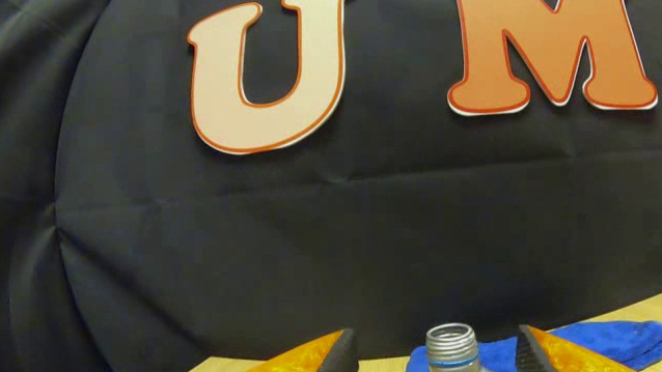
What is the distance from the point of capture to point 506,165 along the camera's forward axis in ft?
1.321

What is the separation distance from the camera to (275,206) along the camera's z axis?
489 millimetres

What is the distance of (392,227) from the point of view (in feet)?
1.475

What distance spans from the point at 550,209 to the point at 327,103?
0.367m

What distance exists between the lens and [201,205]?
1.700 feet

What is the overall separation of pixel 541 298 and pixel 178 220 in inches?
23.74

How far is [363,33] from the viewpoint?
46.1 cm

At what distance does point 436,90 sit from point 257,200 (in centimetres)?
31.5

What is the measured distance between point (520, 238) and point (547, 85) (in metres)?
0.260

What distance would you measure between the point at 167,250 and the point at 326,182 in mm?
319

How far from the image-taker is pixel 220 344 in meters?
0.518

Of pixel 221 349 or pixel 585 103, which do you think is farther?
pixel 221 349

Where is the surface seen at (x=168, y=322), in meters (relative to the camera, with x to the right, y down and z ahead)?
(-0.322, 0.272, 0.518)

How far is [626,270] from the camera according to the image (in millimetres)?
366

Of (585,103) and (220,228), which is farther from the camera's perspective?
(220,228)

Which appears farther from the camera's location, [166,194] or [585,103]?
[166,194]

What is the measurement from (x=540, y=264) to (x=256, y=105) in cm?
51.1

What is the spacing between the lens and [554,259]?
15.57 inches

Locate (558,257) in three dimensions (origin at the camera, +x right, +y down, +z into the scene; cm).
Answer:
(32.9, 12.4, 39.4)

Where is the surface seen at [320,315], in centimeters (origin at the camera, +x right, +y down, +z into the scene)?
(-2.7, 22.6, 48.3)

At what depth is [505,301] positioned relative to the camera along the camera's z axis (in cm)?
41.8
